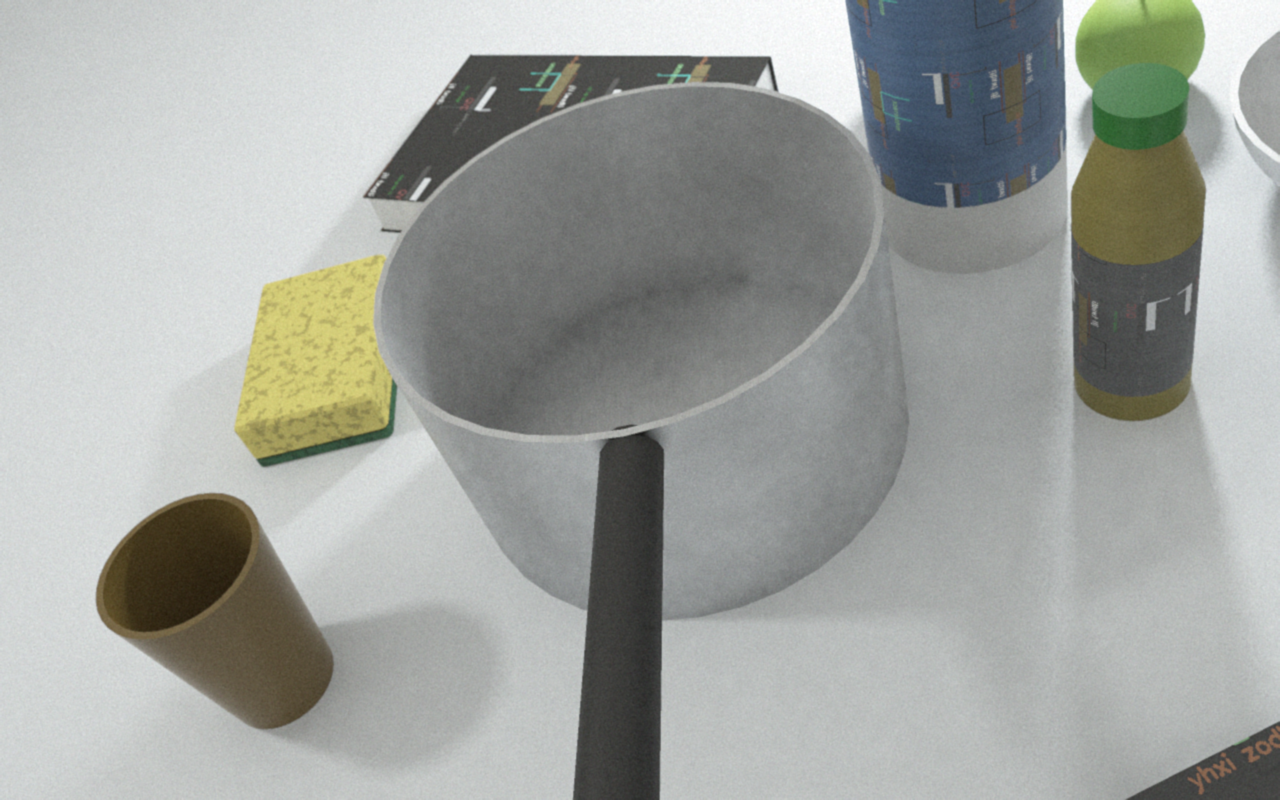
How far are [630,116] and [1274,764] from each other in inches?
13.85

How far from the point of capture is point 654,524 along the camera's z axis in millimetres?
386

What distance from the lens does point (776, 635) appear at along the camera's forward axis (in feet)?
1.59

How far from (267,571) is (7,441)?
0.990 feet

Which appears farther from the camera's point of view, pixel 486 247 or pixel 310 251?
pixel 310 251

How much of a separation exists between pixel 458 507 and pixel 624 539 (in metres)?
0.21

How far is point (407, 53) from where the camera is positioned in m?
0.86

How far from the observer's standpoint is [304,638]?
50.1cm

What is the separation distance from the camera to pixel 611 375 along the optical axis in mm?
597

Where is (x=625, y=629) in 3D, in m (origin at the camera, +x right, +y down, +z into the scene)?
(-0.004, 0.063, 0.346)

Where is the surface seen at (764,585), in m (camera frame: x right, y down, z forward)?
(0.048, 0.072, 0.492)

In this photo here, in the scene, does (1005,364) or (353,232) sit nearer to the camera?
(1005,364)

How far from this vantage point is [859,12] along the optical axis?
0.51 meters

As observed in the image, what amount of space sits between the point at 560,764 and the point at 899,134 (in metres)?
0.29

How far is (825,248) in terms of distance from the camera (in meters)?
0.56

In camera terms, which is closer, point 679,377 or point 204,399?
point 679,377

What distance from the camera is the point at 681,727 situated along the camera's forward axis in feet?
1.54
